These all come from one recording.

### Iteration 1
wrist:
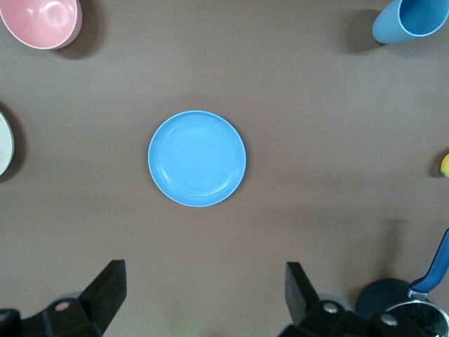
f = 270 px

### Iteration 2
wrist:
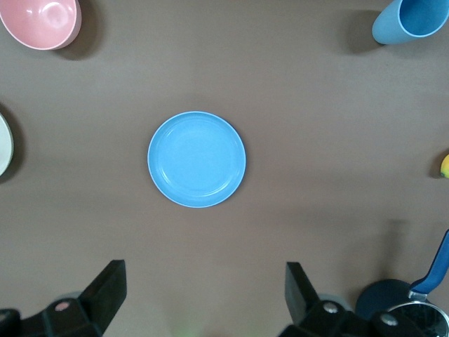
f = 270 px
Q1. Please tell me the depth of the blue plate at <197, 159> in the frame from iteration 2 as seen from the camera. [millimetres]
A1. Roughly 564 mm.

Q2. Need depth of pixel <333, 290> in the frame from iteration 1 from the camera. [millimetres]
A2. That's 630 mm.

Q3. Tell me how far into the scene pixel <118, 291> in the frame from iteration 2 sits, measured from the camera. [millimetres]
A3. About 139 mm from the camera.

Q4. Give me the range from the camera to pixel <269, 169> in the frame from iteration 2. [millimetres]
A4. Roughly 569 mm.

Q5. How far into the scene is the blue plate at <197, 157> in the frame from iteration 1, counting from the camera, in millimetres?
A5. Depth: 565 mm.

